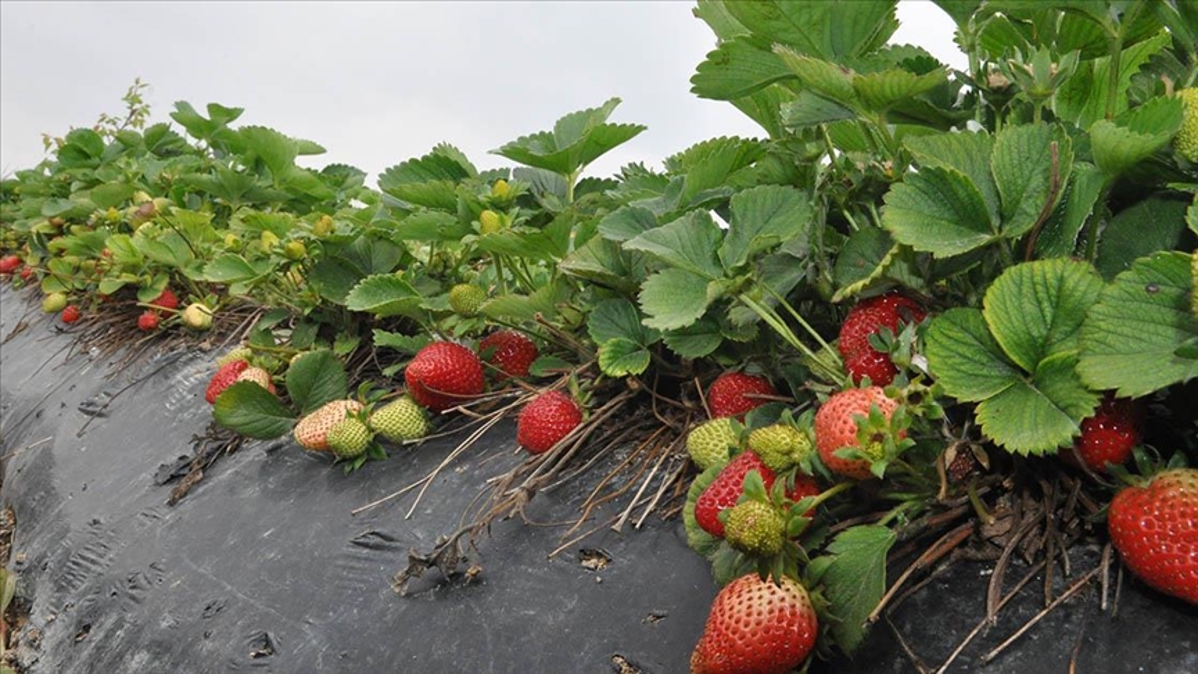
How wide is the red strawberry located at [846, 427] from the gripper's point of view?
About 31 millimetres
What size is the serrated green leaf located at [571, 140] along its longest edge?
About 85 millimetres
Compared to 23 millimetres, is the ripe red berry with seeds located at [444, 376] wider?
Yes
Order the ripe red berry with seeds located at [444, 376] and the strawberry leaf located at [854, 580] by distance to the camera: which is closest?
The strawberry leaf
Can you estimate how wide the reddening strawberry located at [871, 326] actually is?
About 29 millimetres
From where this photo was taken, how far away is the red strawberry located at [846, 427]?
About 416 millimetres
